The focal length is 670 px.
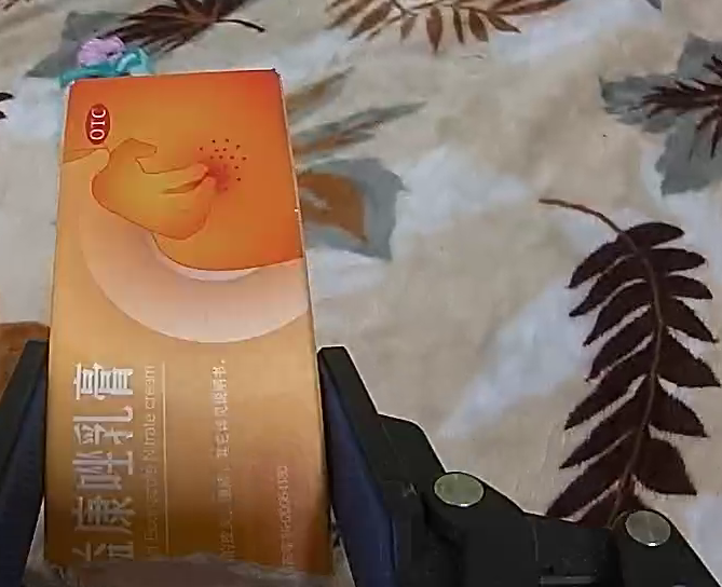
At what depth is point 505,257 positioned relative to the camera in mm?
257

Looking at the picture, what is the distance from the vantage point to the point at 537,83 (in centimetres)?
32.9

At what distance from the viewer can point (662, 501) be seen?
0.604 ft

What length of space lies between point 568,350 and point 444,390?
47 mm

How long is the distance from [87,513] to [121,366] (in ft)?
0.08

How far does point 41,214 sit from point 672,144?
309 mm

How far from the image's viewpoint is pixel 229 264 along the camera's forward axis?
114mm

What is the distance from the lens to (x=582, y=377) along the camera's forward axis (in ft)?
0.71

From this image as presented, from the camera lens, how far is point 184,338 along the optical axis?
10.8 centimetres

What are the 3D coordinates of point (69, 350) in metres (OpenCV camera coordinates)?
(-0.048, 0.011, 0.104)

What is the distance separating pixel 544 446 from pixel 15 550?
0.537 ft

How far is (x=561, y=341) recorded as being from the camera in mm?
228

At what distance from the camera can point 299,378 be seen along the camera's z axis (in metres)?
0.11

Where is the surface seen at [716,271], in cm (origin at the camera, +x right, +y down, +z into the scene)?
(14.5, -0.2, 24.0)

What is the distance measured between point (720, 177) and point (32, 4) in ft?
1.59

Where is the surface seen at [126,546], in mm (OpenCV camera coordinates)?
(-34, 41, 94)

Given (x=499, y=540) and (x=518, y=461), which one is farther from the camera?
(x=518, y=461)

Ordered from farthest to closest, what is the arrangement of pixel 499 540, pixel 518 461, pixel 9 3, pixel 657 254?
pixel 9 3
pixel 657 254
pixel 518 461
pixel 499 540

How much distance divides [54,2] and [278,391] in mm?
458

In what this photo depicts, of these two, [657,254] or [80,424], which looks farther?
[657,254]

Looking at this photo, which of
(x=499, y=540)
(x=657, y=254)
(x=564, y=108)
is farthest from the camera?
(x=564, y=108)

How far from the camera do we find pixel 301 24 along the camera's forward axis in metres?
0.39

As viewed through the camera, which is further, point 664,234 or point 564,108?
point 564,108
